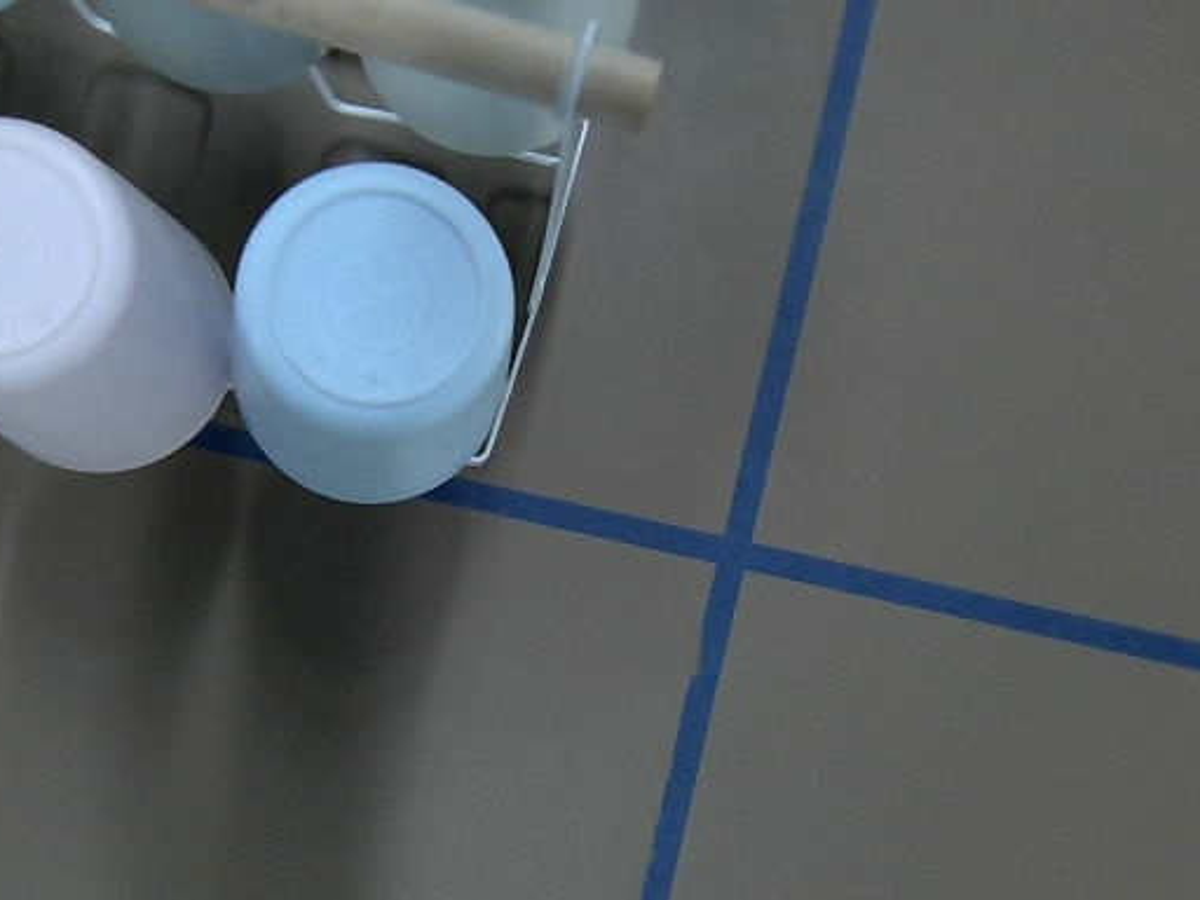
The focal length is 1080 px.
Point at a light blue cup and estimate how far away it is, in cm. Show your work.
Location: (376, 287)
Opposite edges: (235, 333), (512, 333)
Span in pixels = 512 - 235 = 277 px
Actual span: about 5.7 cm
Depth = focal length * actual span / span in pixels = 1080 * 5.7 / 277 = 22.2 cm
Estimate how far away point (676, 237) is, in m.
0.38
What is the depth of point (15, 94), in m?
0.37
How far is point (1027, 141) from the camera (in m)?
0.37
